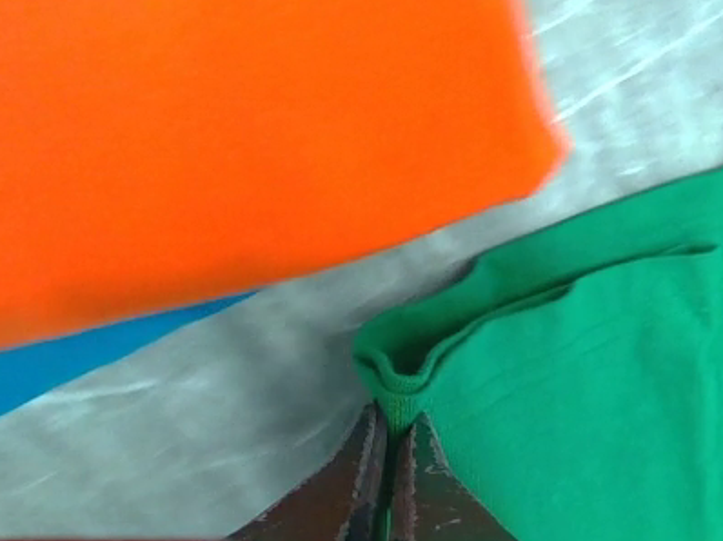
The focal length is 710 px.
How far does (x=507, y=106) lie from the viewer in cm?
14.5

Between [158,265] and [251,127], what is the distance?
28mm

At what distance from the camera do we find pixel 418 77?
0.449 feet

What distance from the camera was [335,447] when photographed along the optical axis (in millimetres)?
197

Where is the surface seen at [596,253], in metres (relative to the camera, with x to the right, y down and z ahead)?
(0.069, -0.005, 0.205)

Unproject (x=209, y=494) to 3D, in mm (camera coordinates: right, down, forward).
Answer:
(-40, 60, 190)

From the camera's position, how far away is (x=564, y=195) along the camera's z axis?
20.0 cm

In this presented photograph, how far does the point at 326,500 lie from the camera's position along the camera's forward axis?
3.63 inches

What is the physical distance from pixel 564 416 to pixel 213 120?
0.466ft

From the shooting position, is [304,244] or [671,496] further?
[671,496]

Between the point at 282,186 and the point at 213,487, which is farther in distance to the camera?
the point at 213,487

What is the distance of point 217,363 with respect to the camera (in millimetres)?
183

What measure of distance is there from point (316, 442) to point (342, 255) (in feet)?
0.25

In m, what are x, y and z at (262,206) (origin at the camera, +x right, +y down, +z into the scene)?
(-0.017, -0.011, 0.126)

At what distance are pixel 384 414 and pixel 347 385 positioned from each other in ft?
0.19

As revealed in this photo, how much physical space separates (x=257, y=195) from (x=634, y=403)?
149 millimetres

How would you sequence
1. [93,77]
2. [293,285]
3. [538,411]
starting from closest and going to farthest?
[93,77] < [293,285] < [538,411]

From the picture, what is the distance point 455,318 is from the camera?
194 millimetres

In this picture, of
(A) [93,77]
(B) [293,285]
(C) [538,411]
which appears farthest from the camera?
(C) [538,411]

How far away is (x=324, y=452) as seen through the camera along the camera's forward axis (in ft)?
0.64

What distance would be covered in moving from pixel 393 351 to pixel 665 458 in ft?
0.35

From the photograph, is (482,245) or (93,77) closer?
(93,77)

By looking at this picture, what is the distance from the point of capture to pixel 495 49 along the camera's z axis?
5.62 inches
